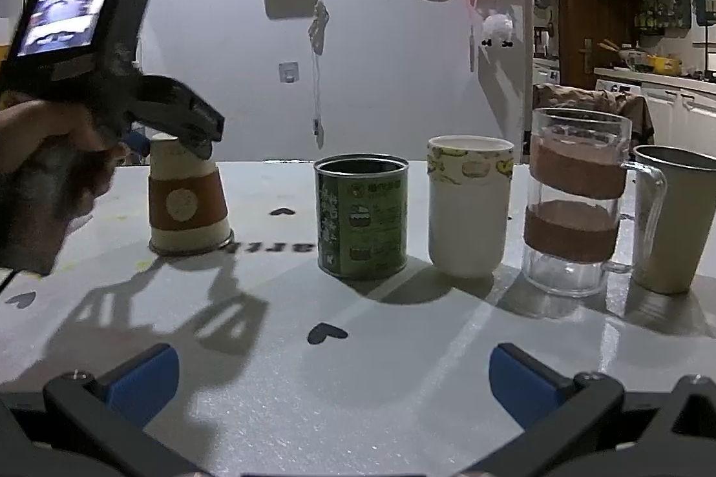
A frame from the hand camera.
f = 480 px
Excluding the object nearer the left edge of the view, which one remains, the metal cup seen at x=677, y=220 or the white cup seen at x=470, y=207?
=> the metal cup
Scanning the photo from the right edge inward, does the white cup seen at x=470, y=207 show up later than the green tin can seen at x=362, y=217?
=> no
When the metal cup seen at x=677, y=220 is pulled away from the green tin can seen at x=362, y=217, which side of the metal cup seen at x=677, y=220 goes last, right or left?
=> left
